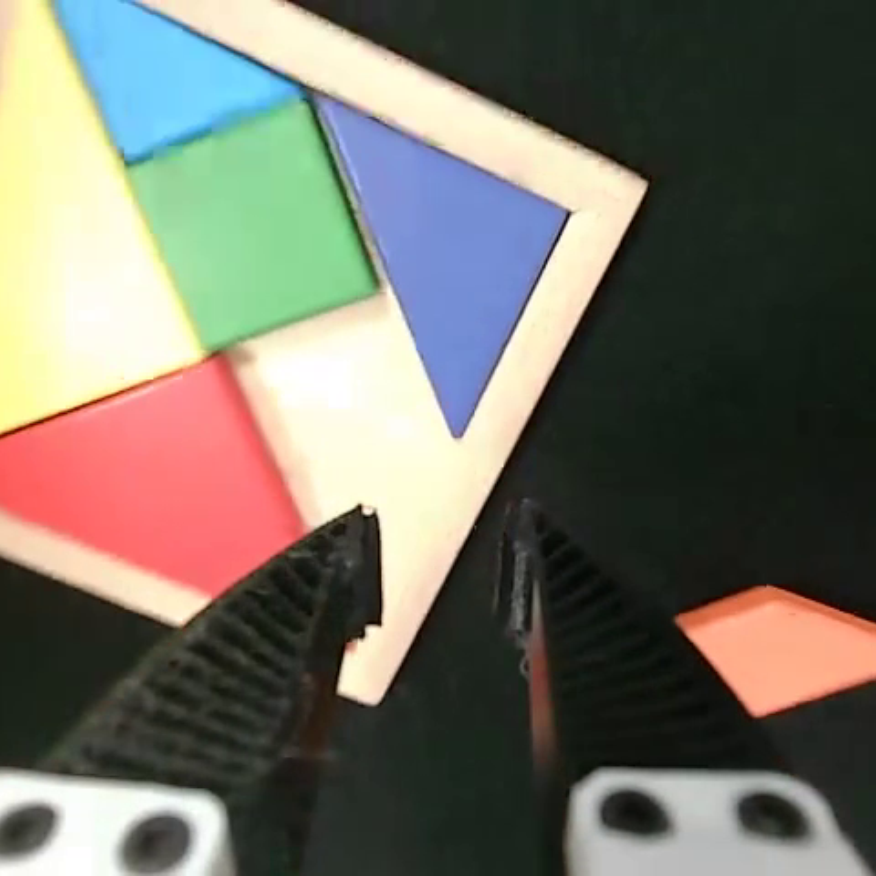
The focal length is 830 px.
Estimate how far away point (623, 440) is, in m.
0.17
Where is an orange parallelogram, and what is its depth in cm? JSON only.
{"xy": [802, 646], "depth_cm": 17.3}
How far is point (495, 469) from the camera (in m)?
0.17
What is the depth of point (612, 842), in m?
0.07
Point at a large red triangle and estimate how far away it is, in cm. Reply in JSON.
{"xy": [137, 475], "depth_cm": 17.2}
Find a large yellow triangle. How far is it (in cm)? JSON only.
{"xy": [35, 274], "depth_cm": 16.1}
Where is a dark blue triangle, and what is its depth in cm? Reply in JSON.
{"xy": [446, 239], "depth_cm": 15.6}
